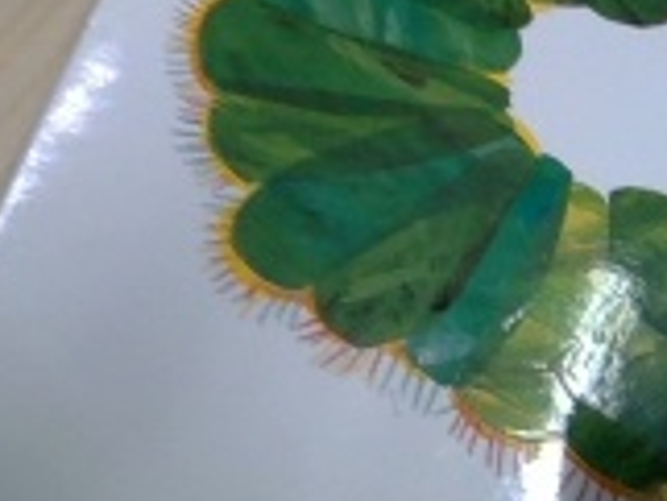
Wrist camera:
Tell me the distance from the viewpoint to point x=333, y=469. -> It's about 0.099 m away.
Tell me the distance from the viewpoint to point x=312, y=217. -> It's about 0.102 m away.
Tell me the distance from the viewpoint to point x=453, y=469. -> It's about 0.101 m away.
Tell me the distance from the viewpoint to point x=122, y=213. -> It's about 0.098 m away.
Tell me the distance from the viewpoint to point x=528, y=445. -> It's about 0.104 m away.
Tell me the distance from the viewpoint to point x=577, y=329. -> It's about 0.110 m away.
